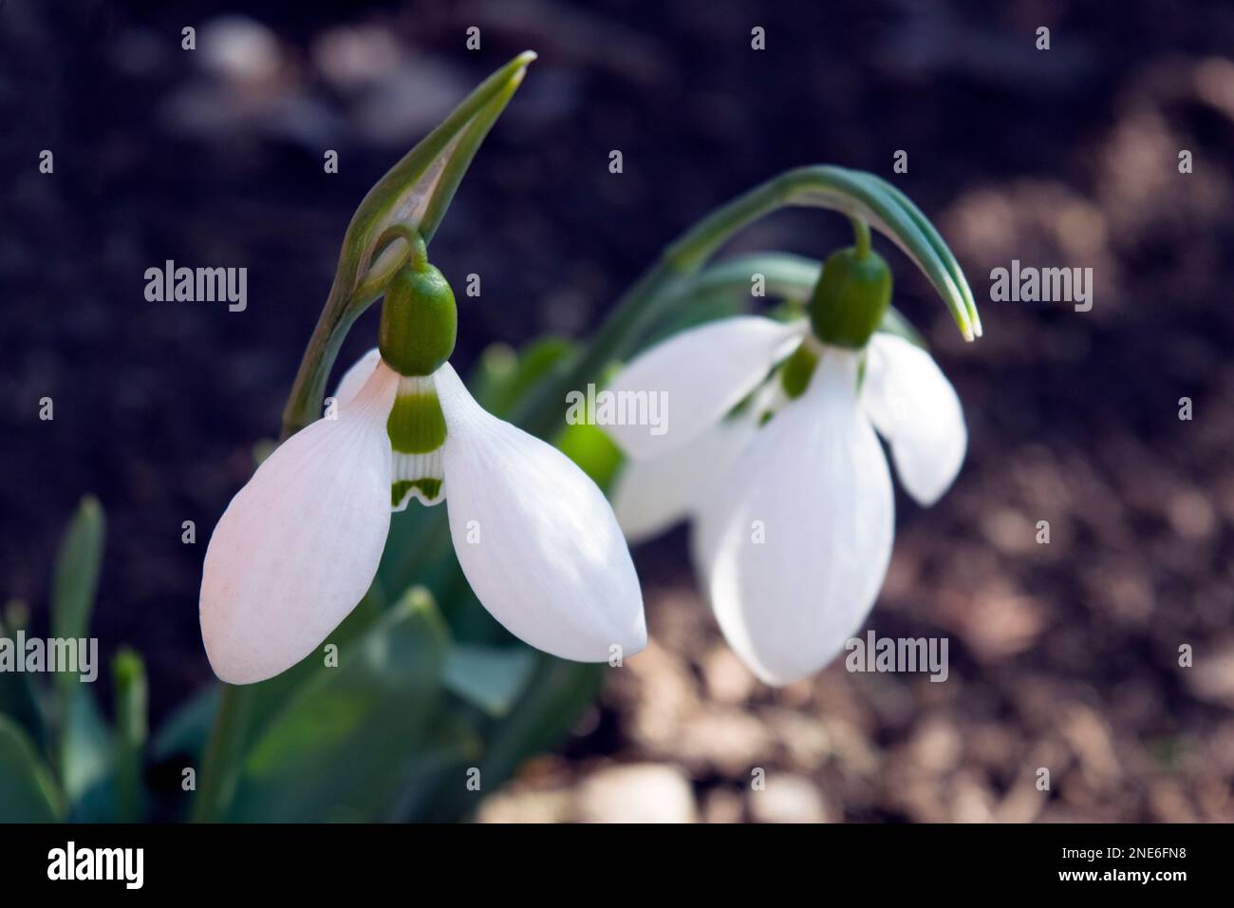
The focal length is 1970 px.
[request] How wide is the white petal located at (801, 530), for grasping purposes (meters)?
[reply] Roughly 0.015 meters.
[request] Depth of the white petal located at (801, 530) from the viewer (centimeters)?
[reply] Roughly 15.4 centimeters.
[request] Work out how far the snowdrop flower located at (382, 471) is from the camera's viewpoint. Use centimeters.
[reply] Roughly 13.3 centimeters.
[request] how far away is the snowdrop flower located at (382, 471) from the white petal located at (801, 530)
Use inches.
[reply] Roughly 1.5 inches.
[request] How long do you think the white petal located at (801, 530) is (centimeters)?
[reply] Roughly 2.7 centimeters.
